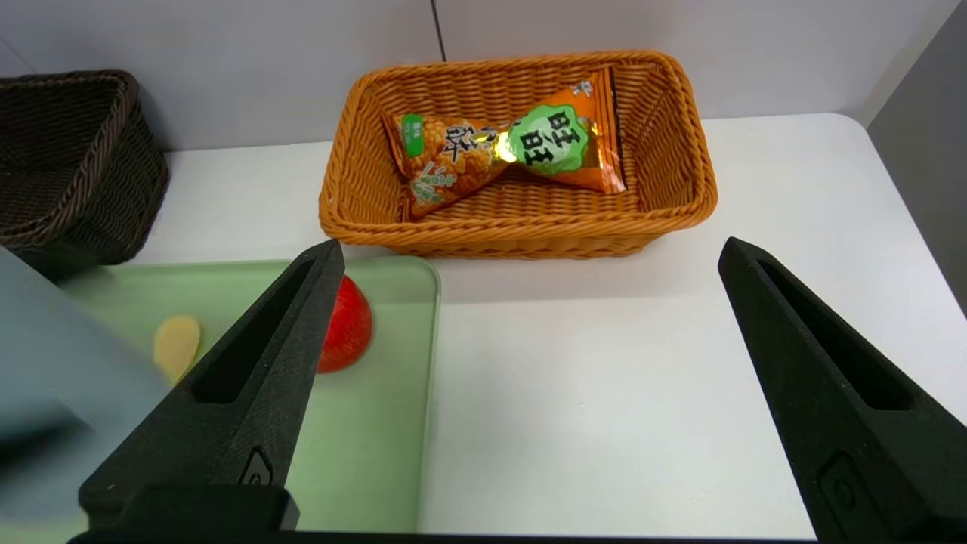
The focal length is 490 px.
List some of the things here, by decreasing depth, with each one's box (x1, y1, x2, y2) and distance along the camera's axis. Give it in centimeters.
1. yellow oval object: [153, 315, 202, 385]; 41.9 cm
2. orange snack bag: [383, 114, 508, 219]; 40.7 cm
3. brown wicker basket: [0, 70, 168, 277]; 39.8 cm
4. brown wicker basket: [320, 51, 717, 258]; 39.8 cm
5. red apple: [317, 276, 372, 373]; 35.7 cm
6. green tray: [69, 256, 440, 533]; 35.6 cm

